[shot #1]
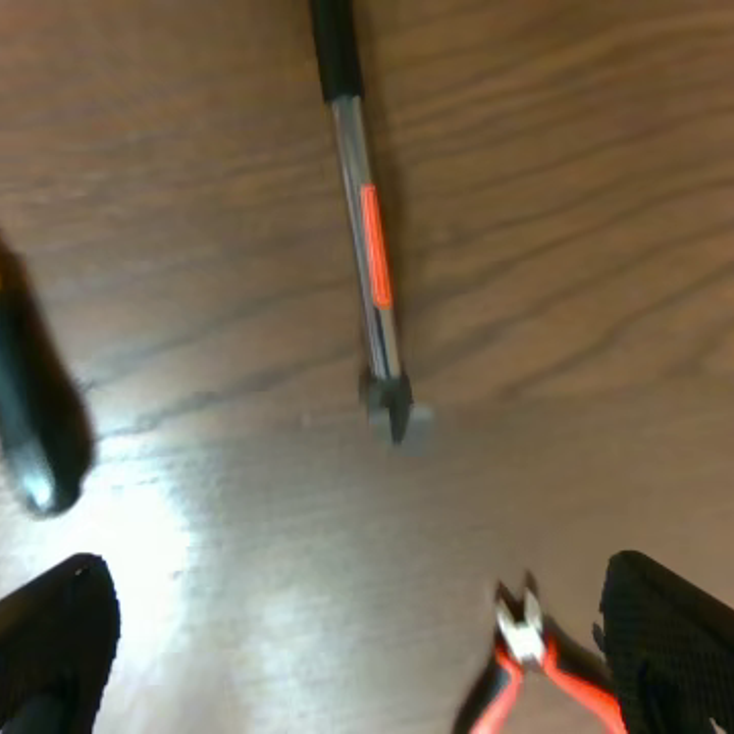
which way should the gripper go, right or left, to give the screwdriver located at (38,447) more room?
right
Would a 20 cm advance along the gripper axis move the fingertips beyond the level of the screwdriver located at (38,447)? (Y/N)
Y.
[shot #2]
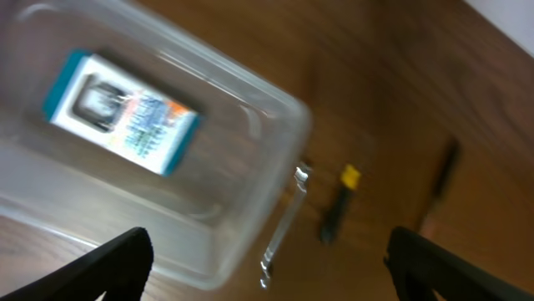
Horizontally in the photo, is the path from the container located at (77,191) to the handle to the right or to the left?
right
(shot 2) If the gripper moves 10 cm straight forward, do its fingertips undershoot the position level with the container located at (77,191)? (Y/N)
Y.
